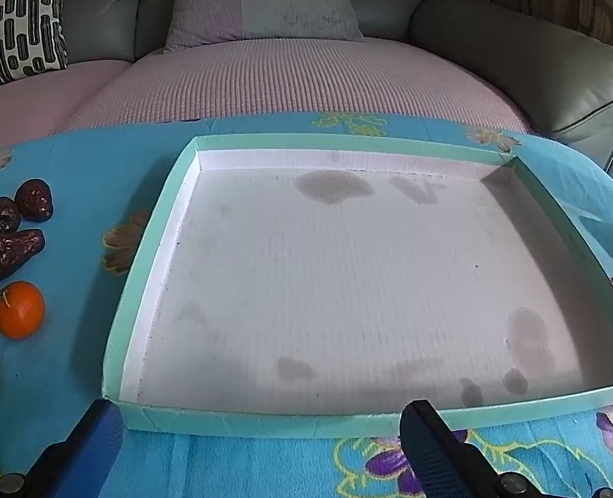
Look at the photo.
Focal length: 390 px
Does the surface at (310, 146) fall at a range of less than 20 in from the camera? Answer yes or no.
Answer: yes
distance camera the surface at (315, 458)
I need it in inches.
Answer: 5.8 in
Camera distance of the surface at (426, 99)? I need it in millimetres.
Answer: 492 mm
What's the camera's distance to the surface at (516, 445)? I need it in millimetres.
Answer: 150 mm
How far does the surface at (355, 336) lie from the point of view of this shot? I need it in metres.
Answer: 0.194 m
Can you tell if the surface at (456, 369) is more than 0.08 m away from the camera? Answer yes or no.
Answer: yes
